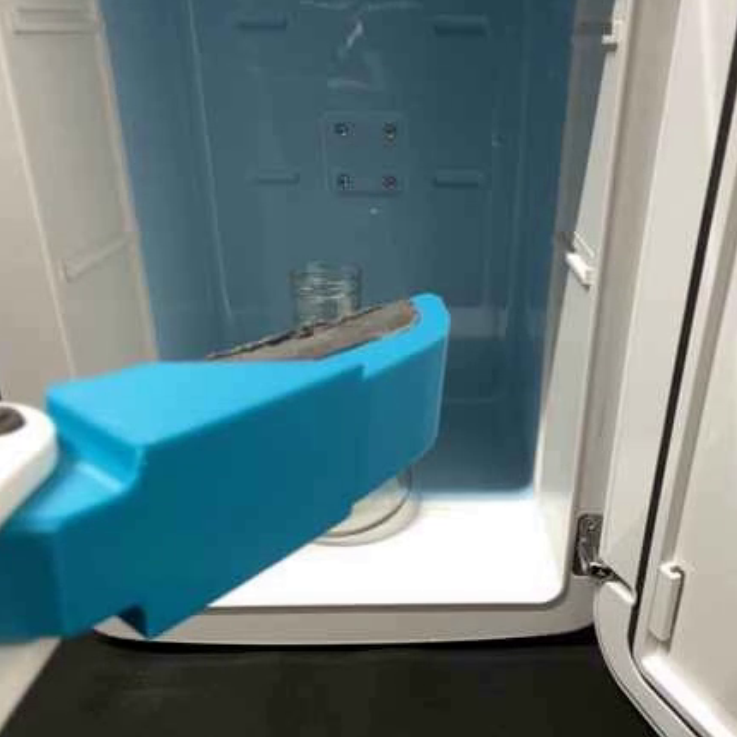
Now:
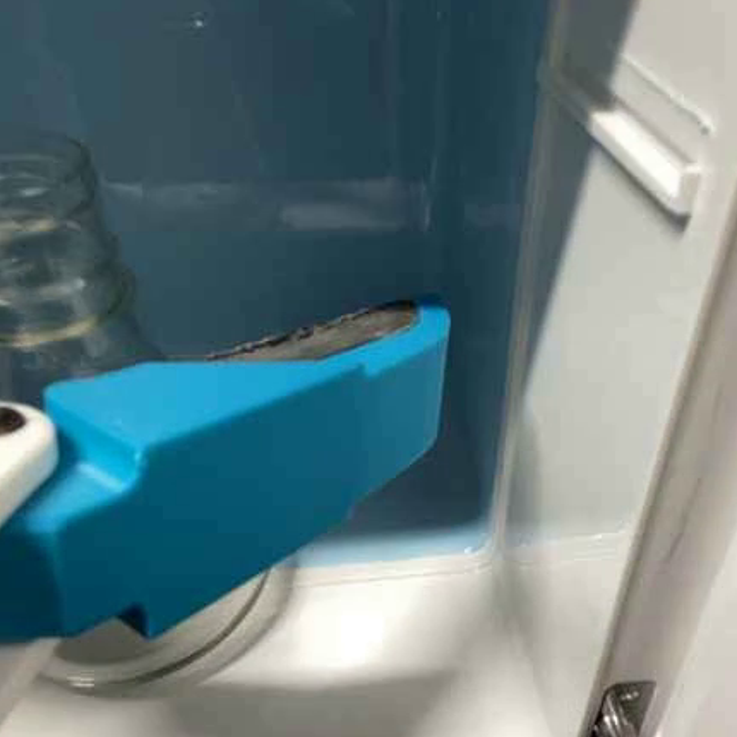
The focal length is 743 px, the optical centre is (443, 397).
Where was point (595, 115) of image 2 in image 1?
[568, 255]
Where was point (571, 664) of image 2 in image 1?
[564, 514]
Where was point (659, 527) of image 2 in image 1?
[590, 416]
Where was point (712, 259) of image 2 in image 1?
[593, 299]
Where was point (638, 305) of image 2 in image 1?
[579, 324]
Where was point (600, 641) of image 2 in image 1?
[572, 486]
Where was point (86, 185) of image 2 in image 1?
[358, 281]
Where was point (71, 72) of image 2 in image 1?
[317, 234]
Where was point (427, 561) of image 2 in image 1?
[495, 502]
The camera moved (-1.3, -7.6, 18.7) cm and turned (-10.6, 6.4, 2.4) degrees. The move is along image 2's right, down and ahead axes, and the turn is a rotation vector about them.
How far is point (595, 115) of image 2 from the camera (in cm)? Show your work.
Same point in image 1: (568, 255)
Lens distortion: small
Corrected for the turn = (568, 255) rotated by (10.6, -6.4, -2.4) degrees = (479, 105)
Shift in x = 479 - 595 = -116 px
Pixels from centre = 479 - 443 = 36 px
Depth = (focal length * move right - pixels from centre * move ahead) / shift = (743 * (-1.3) - 36 * 18.7) / (-116) = (-965.9 - 673.2) / (-116) = -1639.1 / (-116) = 14.1 cm
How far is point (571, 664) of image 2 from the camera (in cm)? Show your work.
Same point in image 1: (564, 514)
Lens distortion: small
Corrected for the turn = (564, 514) rotated by (10.6, -6.4, -2.4) degrees = (481, 372)
Shift in y = 372 - 664 = -292 px
Pixels from centre = 372 - 397 = -25 px
Depth = (focal length * move down - pixels from centre * move ahead) / shift = (743 * (-7.6) - (-25) * 18.7) / (-292) = (-5646.8 - (-467.5)) / (-292) = -5179.3 / (-292) = 17.7 cm
